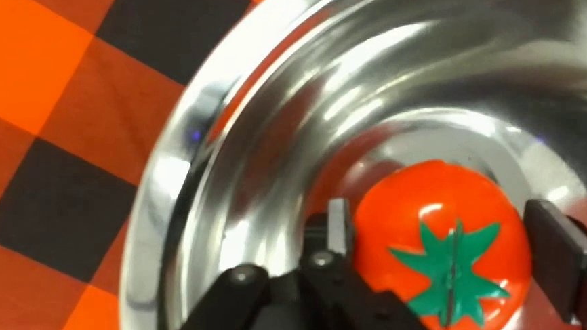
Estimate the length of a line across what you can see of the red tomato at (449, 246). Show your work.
Physical size ≈ 5.7 cm
Edges: (370, 189), (524, 301)
Size in pixels = √((524 − 370)² + (301 − 189)²) = 190 px
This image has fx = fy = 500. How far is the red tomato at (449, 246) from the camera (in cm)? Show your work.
Distance = focal length × physical size ÷ size in pixels = 500 × 5.7 ÷ 190 = 15.0 cm
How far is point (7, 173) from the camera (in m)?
0.17
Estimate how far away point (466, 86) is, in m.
0.17
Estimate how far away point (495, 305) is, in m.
0.15
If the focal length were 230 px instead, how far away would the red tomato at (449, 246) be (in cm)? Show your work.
Distance = focal length × physical size ÷ size in pixels = 230 × 5.7 ÷ 190 = 6.9 cm
